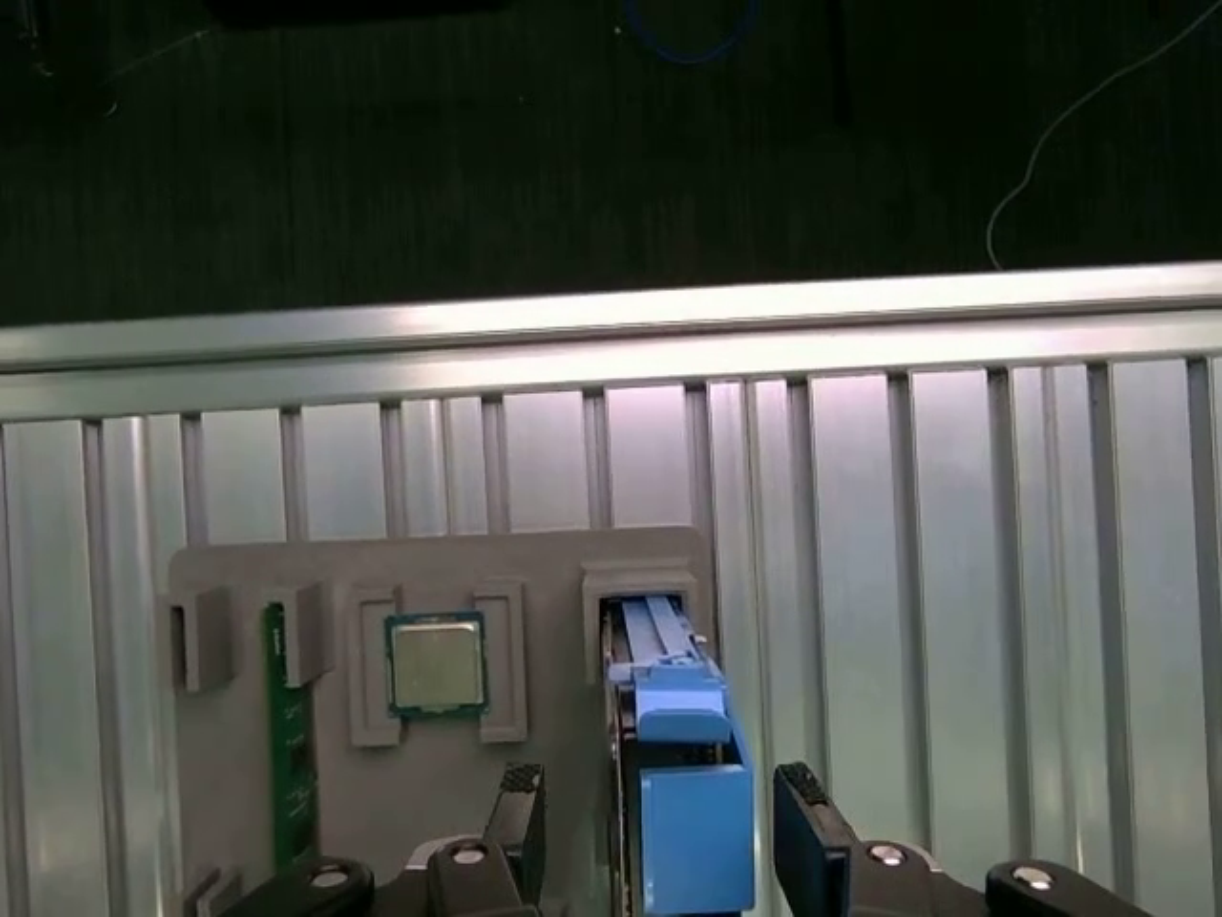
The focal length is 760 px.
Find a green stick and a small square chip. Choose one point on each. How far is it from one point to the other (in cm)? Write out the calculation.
Green stick: pixel (289, 734), depth ≈ 26.9 cm
Small square chip: pixel (436, 661), depth ≈ 27.3 cm
Offset across the image ≈ 5.8 cm
Depth offset = 27.3 − 26.9 = 0.4 cm
Distance = √(offset across the image² + depth offset²) = √(5.8² + 0.4²) = 5.8 cm
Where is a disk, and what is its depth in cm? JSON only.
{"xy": [678, 709], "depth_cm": 13.5}
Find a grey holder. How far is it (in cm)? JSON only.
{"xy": [231, 575], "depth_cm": 28.5}
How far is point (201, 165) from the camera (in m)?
1.083
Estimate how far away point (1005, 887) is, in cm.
9.6
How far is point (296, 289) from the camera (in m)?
1.080
